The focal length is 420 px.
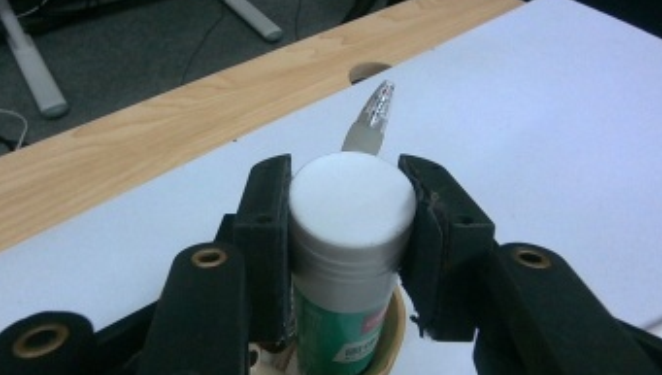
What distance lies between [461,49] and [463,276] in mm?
339

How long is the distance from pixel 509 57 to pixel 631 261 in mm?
200

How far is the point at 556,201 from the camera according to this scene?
270 mm

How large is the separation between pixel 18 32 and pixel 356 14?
106.1 centimetres

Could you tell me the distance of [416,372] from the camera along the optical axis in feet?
0.638

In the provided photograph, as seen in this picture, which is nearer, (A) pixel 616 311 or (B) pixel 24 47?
(A) pixel 616 311

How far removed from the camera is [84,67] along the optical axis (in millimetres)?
1289

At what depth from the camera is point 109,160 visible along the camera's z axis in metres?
0.280

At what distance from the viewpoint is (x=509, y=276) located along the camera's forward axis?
0.220 ft

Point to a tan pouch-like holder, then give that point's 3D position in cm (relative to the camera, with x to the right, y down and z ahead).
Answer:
[383, 352], at (1.3, 4.1, 10.8)

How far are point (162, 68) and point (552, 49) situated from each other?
1.212 m

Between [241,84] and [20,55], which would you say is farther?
[20,55]

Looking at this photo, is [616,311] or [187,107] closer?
[616,311]

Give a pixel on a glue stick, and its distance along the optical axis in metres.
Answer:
[348, 265], 0.085 metres

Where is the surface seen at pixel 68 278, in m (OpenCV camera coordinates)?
(-0.131, 0.046, 0.203)

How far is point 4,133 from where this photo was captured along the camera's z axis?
1.088 meters

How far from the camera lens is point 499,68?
1.178ft

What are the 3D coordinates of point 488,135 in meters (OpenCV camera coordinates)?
(0.110, -0.037, 0.304)

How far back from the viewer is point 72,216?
249 millimetres
